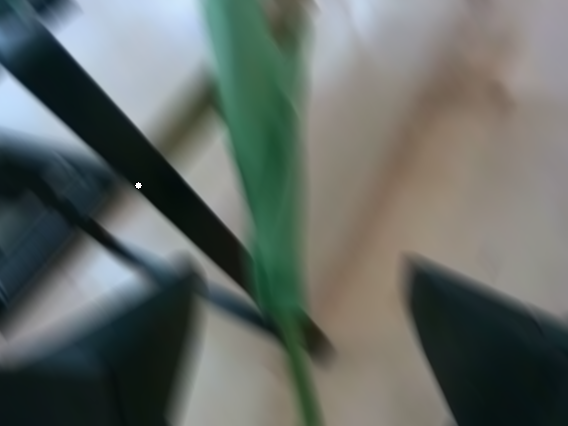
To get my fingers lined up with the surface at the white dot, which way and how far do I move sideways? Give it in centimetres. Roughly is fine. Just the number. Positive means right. -4
